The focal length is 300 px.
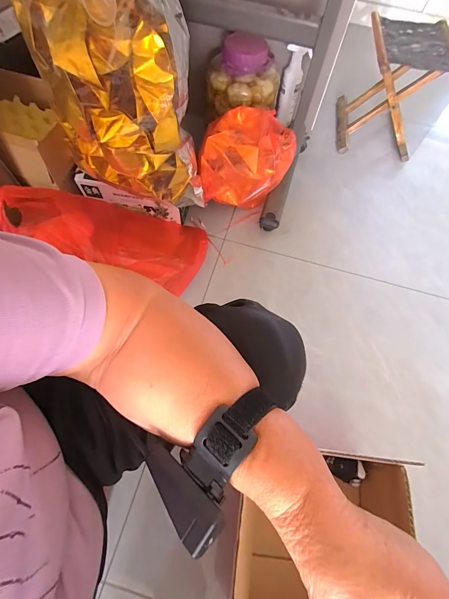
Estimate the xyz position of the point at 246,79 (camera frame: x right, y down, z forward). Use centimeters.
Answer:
(6.1, -59.9, 75.5)

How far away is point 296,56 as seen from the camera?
80.1 centimetres

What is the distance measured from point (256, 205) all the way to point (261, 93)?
0.309m

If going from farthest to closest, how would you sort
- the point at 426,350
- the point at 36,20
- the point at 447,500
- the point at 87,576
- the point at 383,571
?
the point at 426,350
the point at 447,500
the point at 36,20
the point at 87,576
the point at 383,571

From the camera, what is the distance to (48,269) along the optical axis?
0.669 ft

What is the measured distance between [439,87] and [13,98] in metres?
1.772

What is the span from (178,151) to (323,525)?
699mm

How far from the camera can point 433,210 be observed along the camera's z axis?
36.80 inches

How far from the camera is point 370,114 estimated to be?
38.97 inches

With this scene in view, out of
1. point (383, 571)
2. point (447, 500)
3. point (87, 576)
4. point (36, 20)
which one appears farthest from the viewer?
point (447, 500)

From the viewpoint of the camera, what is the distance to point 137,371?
245 mm

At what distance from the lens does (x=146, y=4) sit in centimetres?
43.5

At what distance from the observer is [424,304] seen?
83.0cm

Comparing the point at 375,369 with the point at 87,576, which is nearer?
the point at 87,576

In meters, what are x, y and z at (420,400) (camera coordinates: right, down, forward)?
(0.478, 0.240, 0.729)

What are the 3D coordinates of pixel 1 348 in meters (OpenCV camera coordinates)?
(-0.126, 0.027, 0.173)

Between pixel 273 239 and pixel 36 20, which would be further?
pixel 273 239

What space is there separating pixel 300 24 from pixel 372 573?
2.916ft

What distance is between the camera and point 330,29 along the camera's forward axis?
0.604 m

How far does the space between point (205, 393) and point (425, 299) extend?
2.786 ft

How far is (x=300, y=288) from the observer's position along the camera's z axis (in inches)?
32.33

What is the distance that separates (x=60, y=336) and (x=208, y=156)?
0.659 m

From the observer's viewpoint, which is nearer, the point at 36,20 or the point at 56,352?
the point at 56,352
